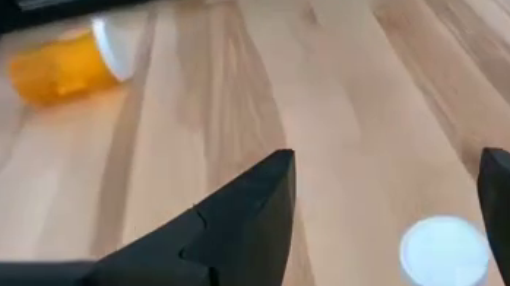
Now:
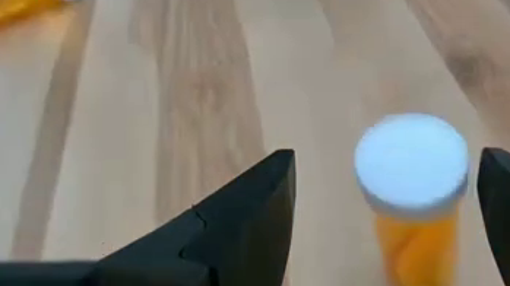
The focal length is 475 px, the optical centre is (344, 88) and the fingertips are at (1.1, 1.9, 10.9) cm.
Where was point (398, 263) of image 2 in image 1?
out of view
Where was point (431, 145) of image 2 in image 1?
[458, 241]
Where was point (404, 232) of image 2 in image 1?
out of view
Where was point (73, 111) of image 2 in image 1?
[131, 185]
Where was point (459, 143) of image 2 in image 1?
[480, 241]
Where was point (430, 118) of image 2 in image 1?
[457, 219]
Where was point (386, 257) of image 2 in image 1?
out of view
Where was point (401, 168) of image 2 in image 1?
[435, 259]
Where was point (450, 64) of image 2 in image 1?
[463, 158]
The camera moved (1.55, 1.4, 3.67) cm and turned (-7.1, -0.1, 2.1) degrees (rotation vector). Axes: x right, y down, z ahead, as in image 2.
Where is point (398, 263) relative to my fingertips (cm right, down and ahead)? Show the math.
In image 1: out of view, so can't triangulate
Depth by eye ≈ 13.6 cm
Right of the camera = (x − centre x) × depth ÷ focal length = (398 − 344) × 13.6 ÷ 475 = 1.5 cm
Down from the camera = (y − centre y) × depth ÷ focal length = (263 − 88) × 13.6 ÷ 475 = 5.0 cm
From the fingertips = (right, down, depth) − fingertips = (1.5, 5.0, 13.6) − (1.1, 1.9, 10.9) = (0.4, 3.1, 2.7) cm
Between the fingers? no
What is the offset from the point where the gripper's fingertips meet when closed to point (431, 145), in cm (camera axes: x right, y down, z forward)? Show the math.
In image 1: (458, 241)
Lens distortion: small
With the camera's turn undone = (458, 241) rotated by (7.1, 0.1, -2.1) degrees = (460, 174)
Shift in x = 460 − 431 = 29 px
Pixels from centre = 460 − 344 = 116 px
Depth = (focal length × move right − pixels from centre × move ahead) ÷ shift = (475 × 1.55 − 116 × 3.67) ÷ 29 = (736.25 − 425.72) ÷ 29 = 310.53 ÷ 29 = 10.7 cm
Right of the camera = (x − centre x) × depth ÷ focal length = (431 − 344) × 10.7 ÷ 475 = 2.0 cm
Down from the camera = (y − centre y) × depth ÷ focal length = (145 − 88) × 10.7 ÷ 475 = 1.3 cm
From the fingertips = (right, down, depth) − fingertips = (2.0, 1.3, 10.7) − (1.1, 1.9, 10.9) = (0.9, -0.6, -0.2) cm
Between the fingers? yes
